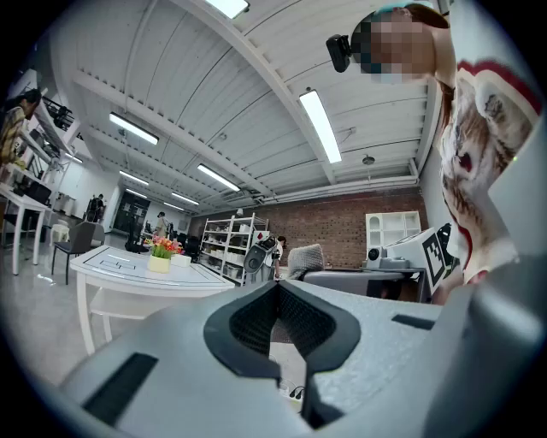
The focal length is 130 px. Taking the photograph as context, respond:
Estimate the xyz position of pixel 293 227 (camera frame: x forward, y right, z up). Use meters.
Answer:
(3.461, 0.504, -0.296)

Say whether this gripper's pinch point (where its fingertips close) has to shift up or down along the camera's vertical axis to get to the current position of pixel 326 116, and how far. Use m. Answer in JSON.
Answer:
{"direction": "up", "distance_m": 1.249}

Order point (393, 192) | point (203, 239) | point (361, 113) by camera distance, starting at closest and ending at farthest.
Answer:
point (361, 113), point (393, 192), point (203, 239)

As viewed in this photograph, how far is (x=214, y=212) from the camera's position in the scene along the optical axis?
5975mm

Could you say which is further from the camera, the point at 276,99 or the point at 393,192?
the point at 393,192

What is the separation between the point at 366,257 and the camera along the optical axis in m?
2.245

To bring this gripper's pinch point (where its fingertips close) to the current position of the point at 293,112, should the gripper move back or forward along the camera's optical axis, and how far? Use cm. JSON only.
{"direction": "forward", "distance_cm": 131.3}

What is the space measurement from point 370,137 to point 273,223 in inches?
124.65

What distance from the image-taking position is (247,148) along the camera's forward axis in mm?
2466

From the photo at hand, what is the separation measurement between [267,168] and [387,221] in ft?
9.322

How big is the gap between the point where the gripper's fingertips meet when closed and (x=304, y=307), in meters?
0.036

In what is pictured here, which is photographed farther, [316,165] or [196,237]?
[196,237]

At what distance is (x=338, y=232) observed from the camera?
2744 mm

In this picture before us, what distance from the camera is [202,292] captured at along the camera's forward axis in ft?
1.813

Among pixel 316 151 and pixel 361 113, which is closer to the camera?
pixel 361 113

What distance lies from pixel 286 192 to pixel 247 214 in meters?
1.726

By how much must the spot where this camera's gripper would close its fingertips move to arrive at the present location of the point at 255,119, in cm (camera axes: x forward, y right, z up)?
(167.4, -32.8, 163.3)

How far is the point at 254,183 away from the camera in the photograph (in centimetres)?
353.3

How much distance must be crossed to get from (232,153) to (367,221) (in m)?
3.147

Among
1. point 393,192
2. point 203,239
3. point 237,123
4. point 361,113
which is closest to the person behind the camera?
point 361,113

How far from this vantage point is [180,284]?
1.608 feet

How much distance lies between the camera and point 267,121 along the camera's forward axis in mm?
1816

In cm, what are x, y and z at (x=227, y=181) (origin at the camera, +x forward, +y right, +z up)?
(309.9, -119.2, 89.3)

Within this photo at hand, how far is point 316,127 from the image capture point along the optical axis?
1417mm

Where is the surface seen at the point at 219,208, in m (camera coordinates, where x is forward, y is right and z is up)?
(5.785, -2.618, 0.413)

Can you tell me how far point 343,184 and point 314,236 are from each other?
1.378m

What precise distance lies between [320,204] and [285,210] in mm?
1079
